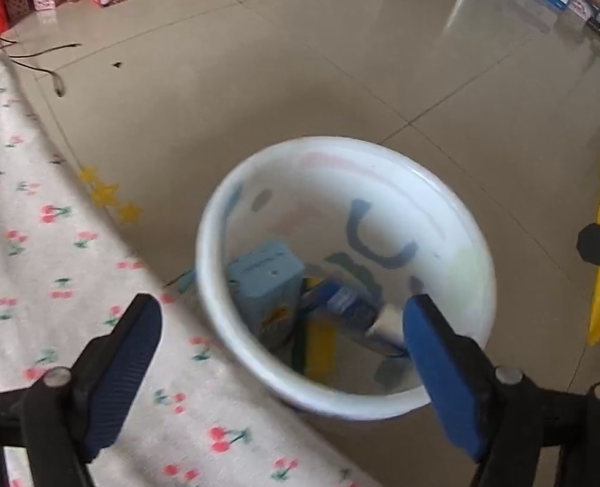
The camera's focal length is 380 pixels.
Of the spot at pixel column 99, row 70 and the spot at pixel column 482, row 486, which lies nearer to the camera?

The spot at pixel column 482, row 486, by the look of it.

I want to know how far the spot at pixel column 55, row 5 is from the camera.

The spot at pixel column 55, row 5 sits about 0.76 m away.

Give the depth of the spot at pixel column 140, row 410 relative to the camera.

Its depth is about 0.15 m.

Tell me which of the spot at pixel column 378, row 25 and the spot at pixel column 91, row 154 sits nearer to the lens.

The spot at pixel column 91, row 154 is closer to the camera.

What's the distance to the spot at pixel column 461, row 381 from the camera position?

Close to 0.07 m.

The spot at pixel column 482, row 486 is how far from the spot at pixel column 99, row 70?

Just about 0.88 m.

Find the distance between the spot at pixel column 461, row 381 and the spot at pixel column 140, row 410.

My estimate is 0.14 m.

